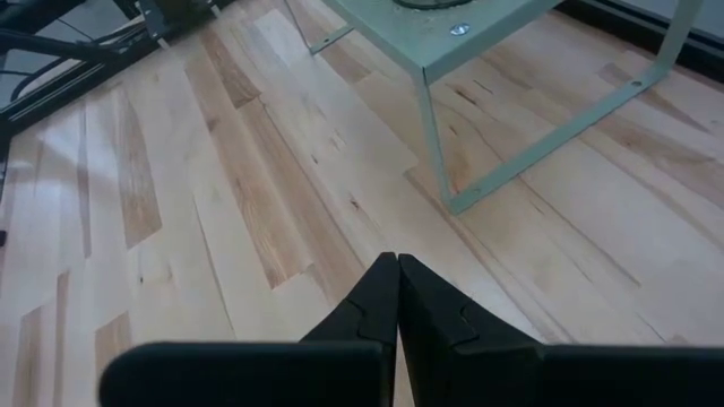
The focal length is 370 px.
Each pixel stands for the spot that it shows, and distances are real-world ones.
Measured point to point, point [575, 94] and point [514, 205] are 5 inches apart.
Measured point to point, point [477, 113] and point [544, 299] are 7 inches apart.
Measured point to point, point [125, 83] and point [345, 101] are 17 inches apart.
